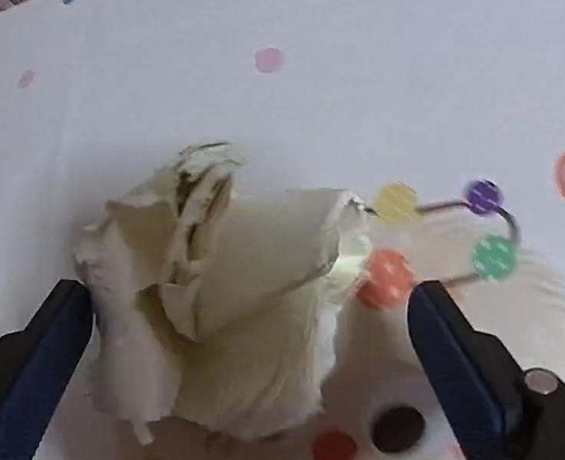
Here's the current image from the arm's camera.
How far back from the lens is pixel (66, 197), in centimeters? 20.5 centimeters
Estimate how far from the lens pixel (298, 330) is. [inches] 4.6 inches
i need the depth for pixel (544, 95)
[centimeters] 15.5 centimeters
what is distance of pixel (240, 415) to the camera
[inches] 4.7 inches
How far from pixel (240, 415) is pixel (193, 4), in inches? 7.5 inches
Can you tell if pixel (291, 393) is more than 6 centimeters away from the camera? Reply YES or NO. YES
